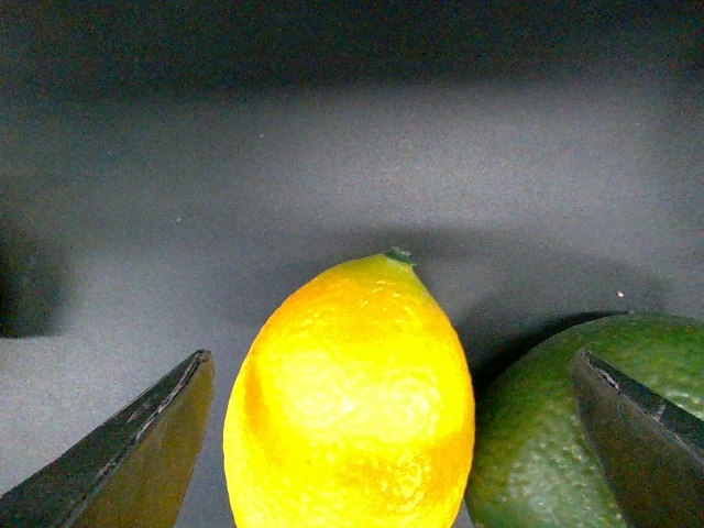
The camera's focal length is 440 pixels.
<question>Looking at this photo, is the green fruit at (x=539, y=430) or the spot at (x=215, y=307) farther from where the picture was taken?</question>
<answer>The spot at (x=215, y=307) is farther.</answer>
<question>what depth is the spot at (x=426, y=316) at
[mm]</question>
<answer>Somewhere near 102 mm.</answer>
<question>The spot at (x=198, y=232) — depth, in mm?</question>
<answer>150 mm or so.</answer>
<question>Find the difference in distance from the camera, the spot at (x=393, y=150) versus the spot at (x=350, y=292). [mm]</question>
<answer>About 38 mm.</answer>
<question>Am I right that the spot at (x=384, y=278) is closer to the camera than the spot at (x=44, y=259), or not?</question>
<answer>yes</answer>
